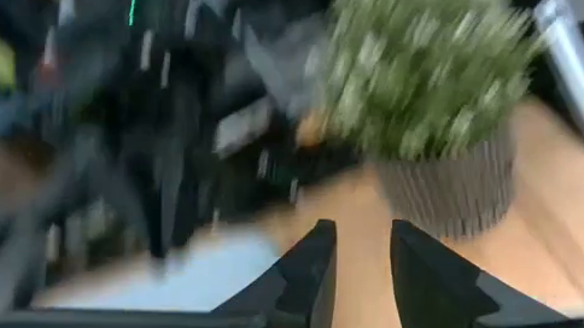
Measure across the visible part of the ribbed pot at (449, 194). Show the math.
True size: about 10.8 cm
Edges: (391, 208), (510, 173)
Size in the image = sqrt((510 - 391)^2 + (208 - 173)^2) = 124 px
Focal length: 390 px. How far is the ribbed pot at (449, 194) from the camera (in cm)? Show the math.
Depth = focal length * true size / size in the image = 390 * 10.8 / 124 = 34.0 cm
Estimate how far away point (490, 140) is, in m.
0.283
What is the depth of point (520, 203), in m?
0.365
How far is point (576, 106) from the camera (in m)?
0.386
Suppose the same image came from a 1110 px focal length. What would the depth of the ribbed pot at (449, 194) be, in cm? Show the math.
Depth = focal length * true size / size in the image = 1110 * 10.8 / 124 = 96.7 cm
